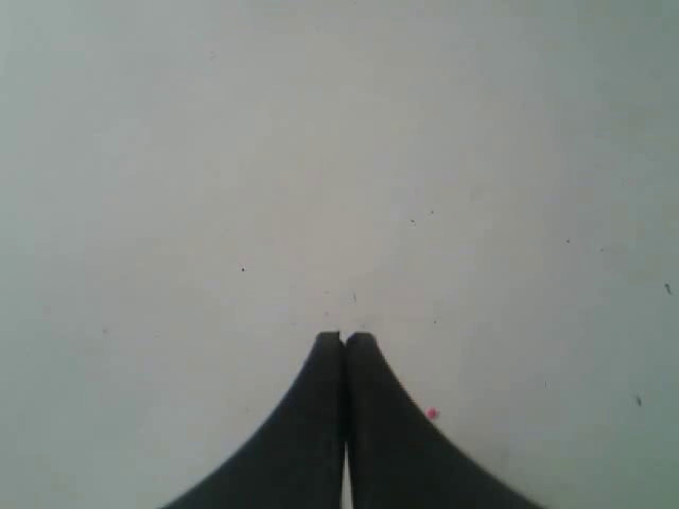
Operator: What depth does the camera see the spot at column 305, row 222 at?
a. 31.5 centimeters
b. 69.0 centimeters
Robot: a
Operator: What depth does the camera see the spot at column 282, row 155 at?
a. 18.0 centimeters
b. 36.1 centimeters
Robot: b
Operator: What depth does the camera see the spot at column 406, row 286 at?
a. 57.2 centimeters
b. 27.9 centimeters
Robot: b
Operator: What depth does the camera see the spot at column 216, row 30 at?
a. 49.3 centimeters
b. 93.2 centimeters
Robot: a
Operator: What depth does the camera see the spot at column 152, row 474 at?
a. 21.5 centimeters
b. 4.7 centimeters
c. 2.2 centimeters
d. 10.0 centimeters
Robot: a
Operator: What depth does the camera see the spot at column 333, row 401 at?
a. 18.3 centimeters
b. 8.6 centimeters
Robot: b
